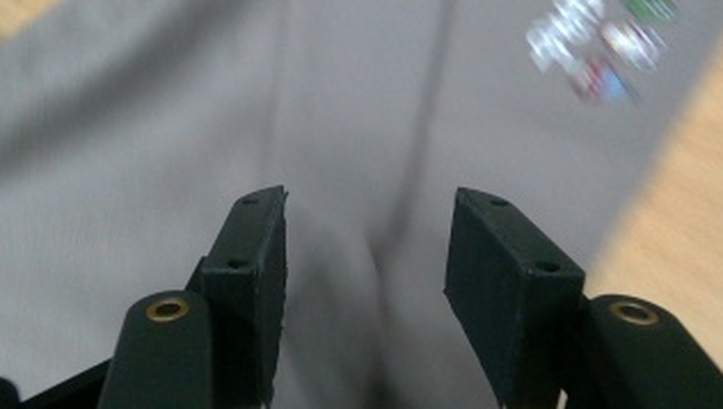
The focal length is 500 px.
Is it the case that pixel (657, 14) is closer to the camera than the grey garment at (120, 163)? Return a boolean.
false
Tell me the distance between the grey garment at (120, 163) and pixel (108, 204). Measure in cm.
1.7 centimeters
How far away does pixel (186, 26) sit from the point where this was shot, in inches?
6.7 inches
